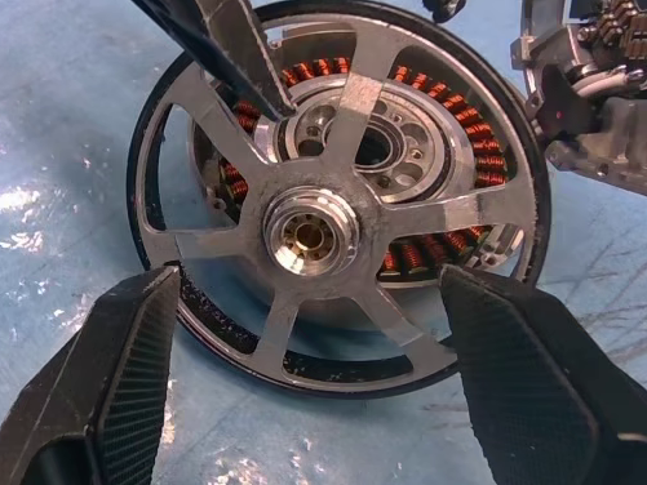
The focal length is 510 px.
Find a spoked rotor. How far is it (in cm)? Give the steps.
Pixel: (404, 172)
Edge pixels: (201, 339), (467, 48)
Size in pixels = sqrt((467 - 201)^2 + (339 - 48)^2) = 394 px
Actual size: about 8.9 cm
Depth = focal length * actual size / size in pixels = 510 * 8.9 / 394 = 11.5 cm
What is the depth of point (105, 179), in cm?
15.6
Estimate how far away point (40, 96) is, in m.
0.17
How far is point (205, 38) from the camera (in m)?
0.08
